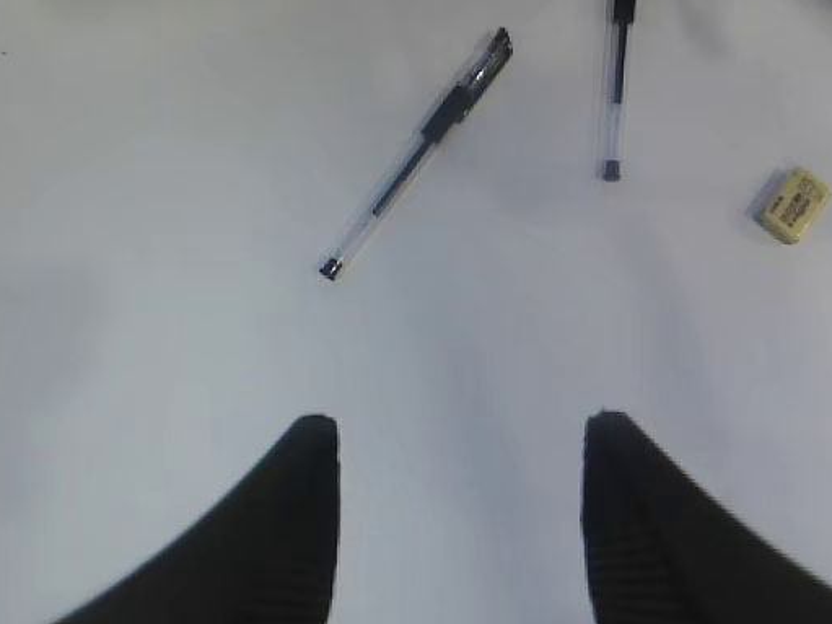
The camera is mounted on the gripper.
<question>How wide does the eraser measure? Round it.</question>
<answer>That'd be about 1 in.</answer>
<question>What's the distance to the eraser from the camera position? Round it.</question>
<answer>Approximately 16 in.</answer>
